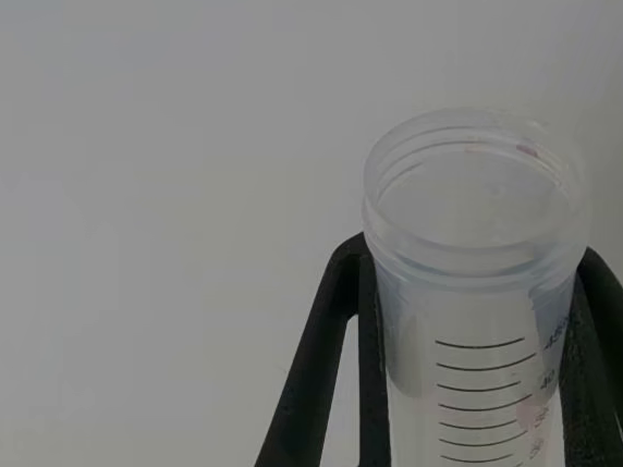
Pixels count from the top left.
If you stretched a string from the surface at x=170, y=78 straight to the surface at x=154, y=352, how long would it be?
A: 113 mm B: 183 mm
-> A
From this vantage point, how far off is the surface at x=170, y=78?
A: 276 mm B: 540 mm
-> A
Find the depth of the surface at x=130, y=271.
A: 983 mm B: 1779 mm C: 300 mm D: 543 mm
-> C
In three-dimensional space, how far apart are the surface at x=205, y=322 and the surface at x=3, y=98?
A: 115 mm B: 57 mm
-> A
